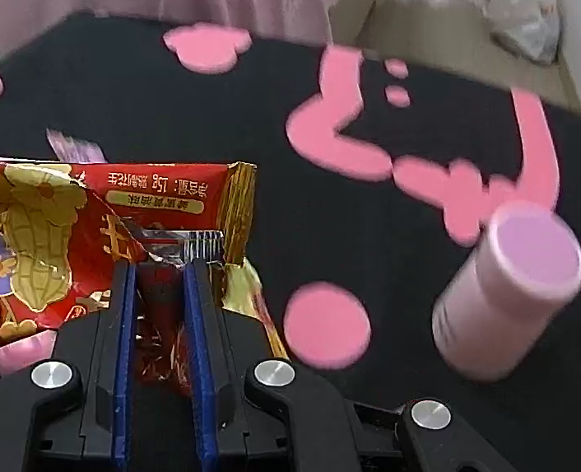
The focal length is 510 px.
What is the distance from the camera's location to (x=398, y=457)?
7.7 centimetres

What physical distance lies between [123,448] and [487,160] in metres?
0.330

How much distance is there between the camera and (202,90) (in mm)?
366

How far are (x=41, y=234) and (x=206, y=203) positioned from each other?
0.152 feet

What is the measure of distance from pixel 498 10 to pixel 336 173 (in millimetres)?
1573

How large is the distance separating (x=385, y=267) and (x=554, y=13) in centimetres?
166.0

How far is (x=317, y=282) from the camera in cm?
25.8

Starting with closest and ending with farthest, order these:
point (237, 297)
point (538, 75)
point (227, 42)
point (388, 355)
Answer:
point (237, 297), point (388, 355), point (227, 42), point (538, 75)

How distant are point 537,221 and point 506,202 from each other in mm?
111

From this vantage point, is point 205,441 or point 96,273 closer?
point 205,441

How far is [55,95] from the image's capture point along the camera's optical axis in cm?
34.1

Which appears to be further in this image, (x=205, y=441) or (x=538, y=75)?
(x=538, y=75)

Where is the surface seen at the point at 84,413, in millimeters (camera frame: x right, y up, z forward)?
(-30, -29, 72)

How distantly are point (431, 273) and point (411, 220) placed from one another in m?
0.039

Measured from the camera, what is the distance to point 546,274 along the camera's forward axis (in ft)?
0.627

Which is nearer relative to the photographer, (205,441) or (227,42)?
(205,441)

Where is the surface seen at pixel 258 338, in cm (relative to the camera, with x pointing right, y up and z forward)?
(-0.5, -2.0, 9.7)

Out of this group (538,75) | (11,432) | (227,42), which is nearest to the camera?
(11,432)

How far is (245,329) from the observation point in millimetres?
99

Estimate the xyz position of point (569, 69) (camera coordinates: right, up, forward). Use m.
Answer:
(0.947, 0.475, 1.428)

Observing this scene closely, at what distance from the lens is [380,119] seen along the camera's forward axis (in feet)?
1.188

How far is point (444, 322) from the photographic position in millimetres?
234

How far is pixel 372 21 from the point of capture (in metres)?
1.673
